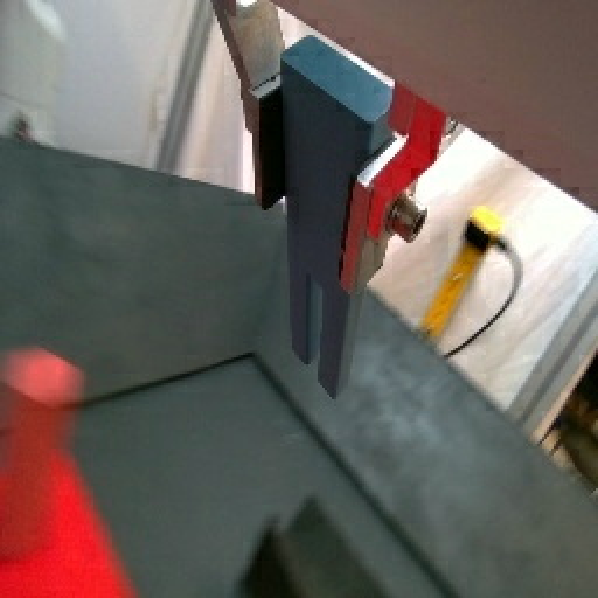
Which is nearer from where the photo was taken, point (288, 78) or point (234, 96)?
point (288, 78)

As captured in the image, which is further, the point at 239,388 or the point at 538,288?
the point at 538,288

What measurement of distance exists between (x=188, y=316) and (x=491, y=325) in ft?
1.64

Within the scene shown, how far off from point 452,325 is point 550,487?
0.791 feet

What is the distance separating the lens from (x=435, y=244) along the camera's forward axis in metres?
0.68

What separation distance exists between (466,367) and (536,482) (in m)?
0.18

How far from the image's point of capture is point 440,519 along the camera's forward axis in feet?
1.59

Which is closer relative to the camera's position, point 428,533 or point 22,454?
point 22,454

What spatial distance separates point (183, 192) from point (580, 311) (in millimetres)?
590

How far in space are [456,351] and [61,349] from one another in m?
0.61

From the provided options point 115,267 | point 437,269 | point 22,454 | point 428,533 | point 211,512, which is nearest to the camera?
point 22,454

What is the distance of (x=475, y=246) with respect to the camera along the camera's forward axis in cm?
57.9

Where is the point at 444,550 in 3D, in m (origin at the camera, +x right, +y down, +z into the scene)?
(0.198, 0.242, 0.469)

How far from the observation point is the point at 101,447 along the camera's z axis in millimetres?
370

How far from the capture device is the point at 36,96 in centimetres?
48.9

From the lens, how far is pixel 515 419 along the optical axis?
576 millimetres

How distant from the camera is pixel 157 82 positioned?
3.158 feet

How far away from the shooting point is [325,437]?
0.54 m

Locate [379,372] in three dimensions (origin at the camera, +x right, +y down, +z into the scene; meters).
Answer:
(0.137, 0.084, 0.573)

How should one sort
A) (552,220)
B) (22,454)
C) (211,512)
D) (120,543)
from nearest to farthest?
(22,454), (120,543), (211,512), (552,220)

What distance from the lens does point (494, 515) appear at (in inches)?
18.91

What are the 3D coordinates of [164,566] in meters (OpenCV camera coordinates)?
(-0.113, 0.176, 0.321)

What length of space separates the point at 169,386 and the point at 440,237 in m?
0.51
